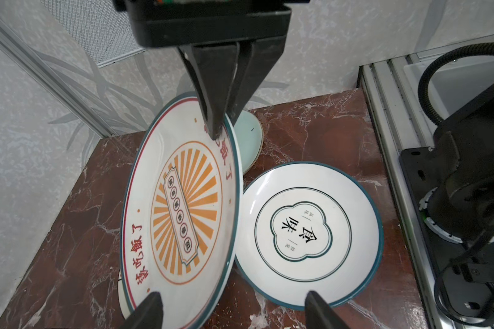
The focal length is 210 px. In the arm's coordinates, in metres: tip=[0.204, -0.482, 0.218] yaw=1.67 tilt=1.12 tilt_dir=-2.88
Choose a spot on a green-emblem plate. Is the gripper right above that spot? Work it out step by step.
Green-emblem plate: pixel (308, 234)
Going straight down, the gripper lands at: (290, 327)
Error right in the picture ≈ 0.044 m
Error up in the picture ≈ 0.104 m
Picture right, in the arm's axes = (cos(yaw), sin(yaw)) = (cos(1.67), sin(1.67)) = (-0.099, 0.995)
Picture up, in the arm's axes = (-sin(yaw), cos(yaw)) = (-0.995, -0.099)
Move = error right * picture right + error up * picture up = 0.044 * (-0.099, 0.995) + 0.104 * (-0.995, -0.099) = (-0.108, 0.033) m
Target = tip + move = (0.204, -0.482) + (-0.108, 0.033) = (0.096, -0.449) m
Distance to move = sqrt((-0.108)^2 + 0.033^2) = 0.113 m
Lined up (within 0.02 m)? 0.113 >= 0.02, so no
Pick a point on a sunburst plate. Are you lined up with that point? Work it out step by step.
Sunburst plate: pixel (182, 208)
Going straight down, the gripper lands at: (290, 327)
Error right in the picture ≈ -0.066 m
Error up in the picture ≈ 0.082 m
Picture right, in the arm's axes = (cos(yaw), sin(yaw)) = (cos(1.67), sin(1.67)) = (-0.099, 0.995)
Picture up, in the arm's axes = (-sin(yaw), cos(yaw)) = (-0.995, -0.099)
Move = error right * picture right + error up * picture up = -0.066 * (-0.099, 0.995) + 0.082 * (-0.995, -0.099) = (-0.075, -0.074) m
Target = tip + move = (0.204, -0.482) + (-0.075, -0.074) = (0.129, -0.556) m
Distance to move = sqrt((-0.075)^2 + (-0.074)^2) = 0.105 m
Lined up (within 0.02 m)? 0.105 >= 0.02, so no
